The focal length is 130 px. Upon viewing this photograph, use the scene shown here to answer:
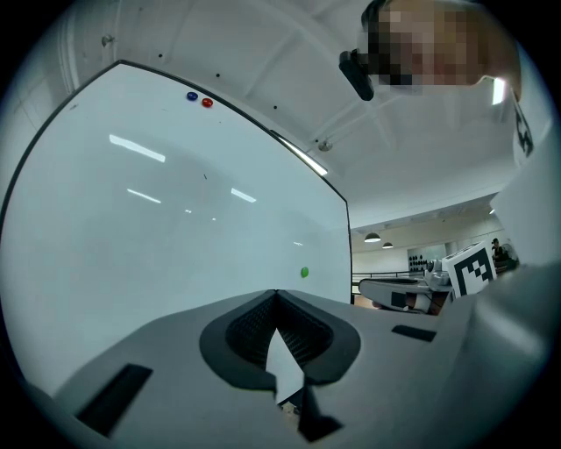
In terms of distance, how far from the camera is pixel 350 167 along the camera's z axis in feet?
9.310

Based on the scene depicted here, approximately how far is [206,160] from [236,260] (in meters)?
0.209

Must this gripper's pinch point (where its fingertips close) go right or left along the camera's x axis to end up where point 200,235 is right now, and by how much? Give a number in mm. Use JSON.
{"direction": "left", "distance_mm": 144}

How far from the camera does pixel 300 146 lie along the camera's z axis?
2.434 metres

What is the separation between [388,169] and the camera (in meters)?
2.347

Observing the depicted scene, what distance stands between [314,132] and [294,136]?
0.383 metres

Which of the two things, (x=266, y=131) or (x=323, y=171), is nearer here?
(x=266, y=131)

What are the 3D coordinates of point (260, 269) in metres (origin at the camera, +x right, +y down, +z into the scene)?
(-0.041, 0.099, 0.278)

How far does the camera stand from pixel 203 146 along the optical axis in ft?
0.754

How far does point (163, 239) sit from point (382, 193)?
138.26 inches

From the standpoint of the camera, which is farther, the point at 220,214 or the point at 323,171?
the point at 323,171

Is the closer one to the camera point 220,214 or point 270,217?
point 220,214

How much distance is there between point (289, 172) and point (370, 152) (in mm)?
3018

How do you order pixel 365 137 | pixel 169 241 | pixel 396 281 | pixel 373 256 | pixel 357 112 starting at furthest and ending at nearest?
1. pixel 373 256
2. pixel 365 137
3. pixel 357 112
4. pixel 169 241
5. pixel 396 281

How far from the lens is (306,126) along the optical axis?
2113 mm

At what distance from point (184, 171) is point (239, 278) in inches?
8.91

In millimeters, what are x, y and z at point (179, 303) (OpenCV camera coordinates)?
(-158, 125, 159)

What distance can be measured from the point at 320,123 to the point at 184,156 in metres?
2.672

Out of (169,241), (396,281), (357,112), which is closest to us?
(396,281)

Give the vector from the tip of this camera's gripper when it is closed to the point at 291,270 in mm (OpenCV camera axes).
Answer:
(23, 71, 234)

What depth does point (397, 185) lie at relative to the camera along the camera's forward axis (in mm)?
2253

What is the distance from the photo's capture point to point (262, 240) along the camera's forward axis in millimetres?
296

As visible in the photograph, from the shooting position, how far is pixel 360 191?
2.926m

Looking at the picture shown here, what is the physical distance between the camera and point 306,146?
250.9 cm

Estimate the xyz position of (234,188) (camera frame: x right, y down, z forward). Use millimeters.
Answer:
(-96, -76, 268)

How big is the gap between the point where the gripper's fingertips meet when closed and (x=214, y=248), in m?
0.166

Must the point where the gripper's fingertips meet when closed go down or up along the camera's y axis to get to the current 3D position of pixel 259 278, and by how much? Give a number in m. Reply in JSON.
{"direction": "down", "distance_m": 0.063}
